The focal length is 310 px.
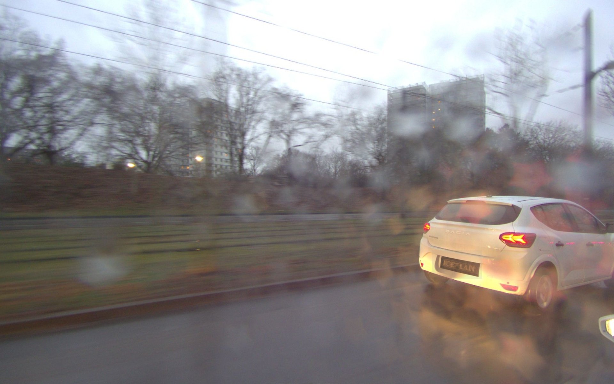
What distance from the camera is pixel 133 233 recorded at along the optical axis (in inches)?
396

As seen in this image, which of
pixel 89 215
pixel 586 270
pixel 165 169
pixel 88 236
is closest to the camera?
pixel 586 270

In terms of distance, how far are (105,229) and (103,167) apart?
643 inches

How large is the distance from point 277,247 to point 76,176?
2185cm

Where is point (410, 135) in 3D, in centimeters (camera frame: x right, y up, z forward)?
(1030, 575, 3222)

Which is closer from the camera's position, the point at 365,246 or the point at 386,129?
the point at 365,246

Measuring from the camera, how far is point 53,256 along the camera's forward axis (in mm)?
6458

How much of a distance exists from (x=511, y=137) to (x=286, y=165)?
2049 centimetres

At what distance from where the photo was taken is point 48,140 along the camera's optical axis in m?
26.3

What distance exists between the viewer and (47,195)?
20261mm

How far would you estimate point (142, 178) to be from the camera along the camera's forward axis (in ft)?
82.0

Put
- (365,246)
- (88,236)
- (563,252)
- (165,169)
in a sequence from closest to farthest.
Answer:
1. (563,252)
2. (365,246)
3. (88,236)
4. (165,169)

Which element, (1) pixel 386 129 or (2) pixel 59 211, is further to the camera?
(1) pixel 386 129

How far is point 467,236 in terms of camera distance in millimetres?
3850

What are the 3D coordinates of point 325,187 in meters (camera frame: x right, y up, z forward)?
(1.63, 0.74, 33.00)

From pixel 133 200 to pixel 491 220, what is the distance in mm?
23281

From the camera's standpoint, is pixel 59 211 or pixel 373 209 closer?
pixel 59 211

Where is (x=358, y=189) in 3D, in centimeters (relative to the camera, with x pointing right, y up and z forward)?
(565, 56, 3598)

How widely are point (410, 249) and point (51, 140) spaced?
31.6 meters

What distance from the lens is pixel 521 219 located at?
3.93m

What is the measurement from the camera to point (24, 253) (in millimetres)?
6631

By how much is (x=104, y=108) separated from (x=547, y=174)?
62.3m

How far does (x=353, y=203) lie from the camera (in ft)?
104
